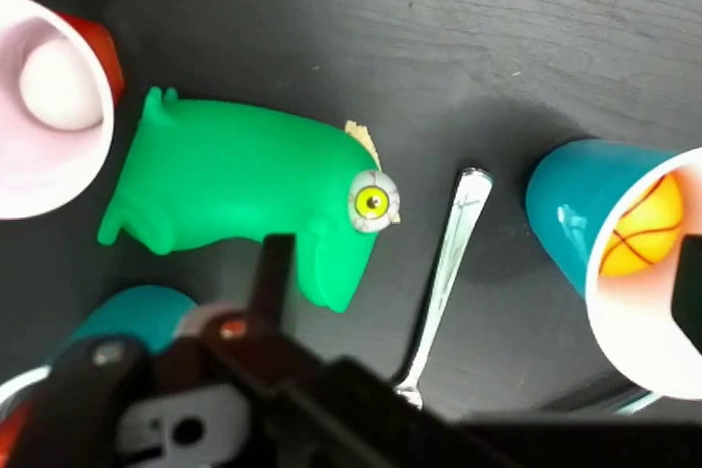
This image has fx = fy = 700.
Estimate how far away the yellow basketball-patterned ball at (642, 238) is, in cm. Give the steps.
True size ≈ 5.1 cm
Edge pixels: (621, 276), (677, 179)
Apparent size = √((677 − 621)² + (276 − 179)²) = 112 px
Distance from the camera = focal length × true size / apparent size = 700 × 5.1 / 112 = 31.9 cm
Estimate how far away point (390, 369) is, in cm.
38.4
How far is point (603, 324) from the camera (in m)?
0.273
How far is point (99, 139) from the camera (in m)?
0.268
